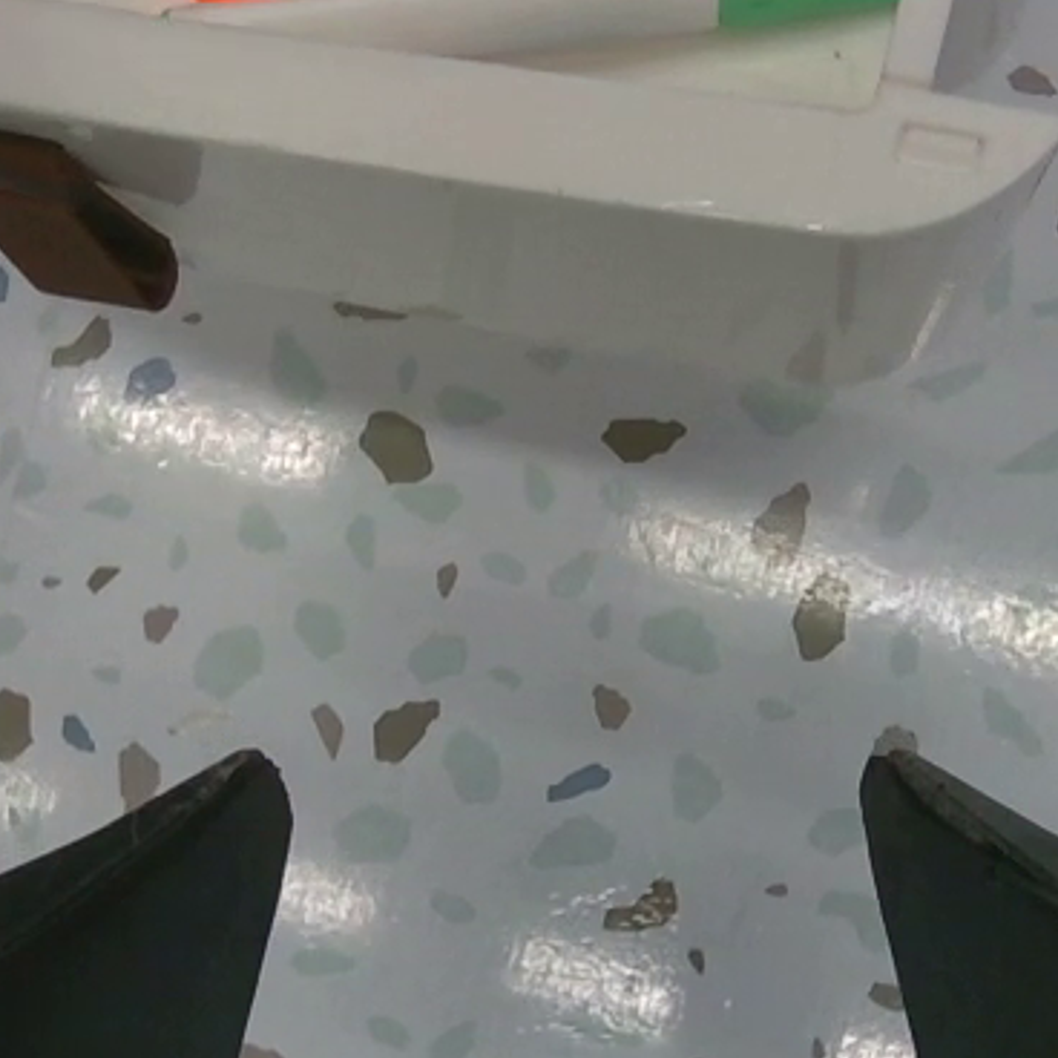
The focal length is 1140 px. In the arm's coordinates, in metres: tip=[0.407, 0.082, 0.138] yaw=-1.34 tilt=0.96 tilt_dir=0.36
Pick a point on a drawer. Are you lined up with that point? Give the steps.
Drawer: at (771, 205)
Where the gripper would land if it went straight down: (668, 755)
Error right in the picture ≈ 0.027 m
Error up in the picture ≈ 0.062 m
Picture right, in the arm's axes = (cos(yaw), sin(yaw)) = (cos(-1.34), sin(-1.34)) = (0.229, -0.973)
Picture up, in the arm's axes = (-sin(yaw), cos(yaw)) = (0.973, 0.229)
Move = error right * picture right + error up * picture up = 0.027 * (0.229, -0.973) + 0.062 * (0.973, 0.229) = (0.067, -0.012) m
Target = tip + move = (0.407, 0.082) + (0.067, -0.012) = (0.474, 0.070) m
Distance to move = sqrt(0.067^2 + (-0.012)^2) = 0.068 m
Lined up (within 0.02 m)? 0.068 >= 0.02, so no
